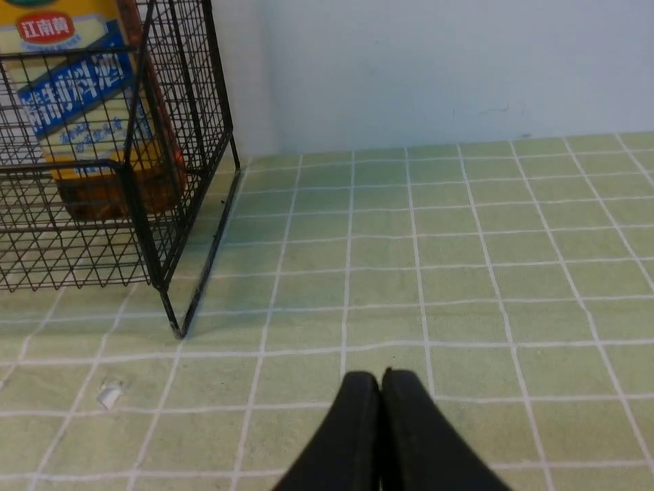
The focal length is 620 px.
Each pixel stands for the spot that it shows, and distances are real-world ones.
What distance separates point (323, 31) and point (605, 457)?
39.9 cm

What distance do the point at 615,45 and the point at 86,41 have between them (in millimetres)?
420

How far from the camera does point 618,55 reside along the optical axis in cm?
52.9

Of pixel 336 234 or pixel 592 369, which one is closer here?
pixel 592 369

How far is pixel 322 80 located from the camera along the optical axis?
55.6cm

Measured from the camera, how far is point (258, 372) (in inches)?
13.76

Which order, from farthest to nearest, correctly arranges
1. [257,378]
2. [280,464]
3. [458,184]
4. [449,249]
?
1. [458,184]
2. [449,249]
3. [257,378]
4. [280,464]

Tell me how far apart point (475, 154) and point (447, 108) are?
5.0 centimetres

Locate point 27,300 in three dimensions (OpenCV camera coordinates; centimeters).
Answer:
(-20.3, 3.7, 43.2)

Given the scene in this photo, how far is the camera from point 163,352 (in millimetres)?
373

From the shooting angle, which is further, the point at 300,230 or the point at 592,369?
the point at 300,230

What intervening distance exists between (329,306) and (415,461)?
311mm

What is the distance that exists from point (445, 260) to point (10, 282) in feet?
1.012

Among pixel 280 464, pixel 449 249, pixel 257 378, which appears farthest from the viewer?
pixel 449 249

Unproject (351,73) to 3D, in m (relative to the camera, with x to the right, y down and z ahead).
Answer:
(0.022, -0.152, 0.551)

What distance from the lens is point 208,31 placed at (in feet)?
1.703

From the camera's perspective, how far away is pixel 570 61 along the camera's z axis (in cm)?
53.5

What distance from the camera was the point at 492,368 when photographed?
0.331 meters

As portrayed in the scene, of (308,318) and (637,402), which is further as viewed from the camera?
(308,318)

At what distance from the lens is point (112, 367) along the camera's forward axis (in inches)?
14.42

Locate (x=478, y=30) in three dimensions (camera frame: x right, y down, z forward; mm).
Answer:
(129, -182, 523)

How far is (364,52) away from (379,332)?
0.280 m

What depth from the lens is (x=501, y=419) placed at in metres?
0.302
